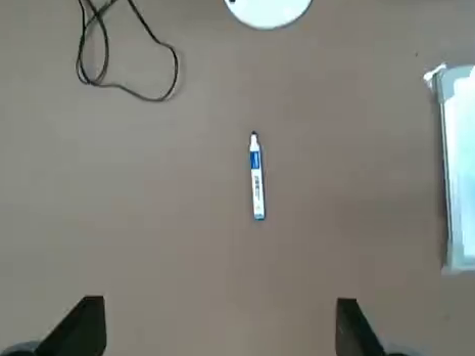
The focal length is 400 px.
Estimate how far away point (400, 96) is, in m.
0.58
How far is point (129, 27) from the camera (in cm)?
61.1
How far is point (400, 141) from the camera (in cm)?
58.6
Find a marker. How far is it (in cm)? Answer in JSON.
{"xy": [256, 178], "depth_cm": 60.8}
